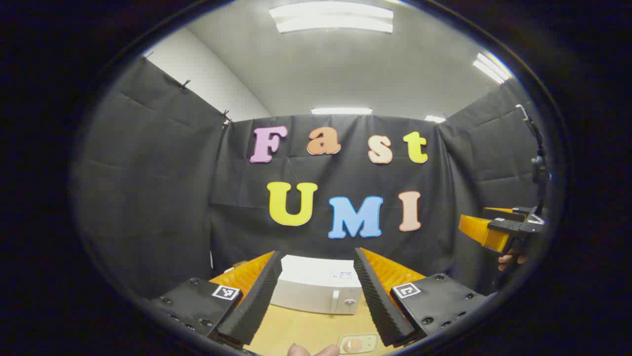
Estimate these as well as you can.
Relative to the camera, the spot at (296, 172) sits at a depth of 44 inches.
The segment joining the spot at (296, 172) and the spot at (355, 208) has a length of 20 inches.
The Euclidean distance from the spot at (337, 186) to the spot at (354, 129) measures 21 inches.
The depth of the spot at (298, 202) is 42 inches.
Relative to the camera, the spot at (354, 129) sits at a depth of 47 inches.
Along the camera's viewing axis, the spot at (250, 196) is 43 inches out.
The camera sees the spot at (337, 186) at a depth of 42 inches.
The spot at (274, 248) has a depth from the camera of 39 inches.
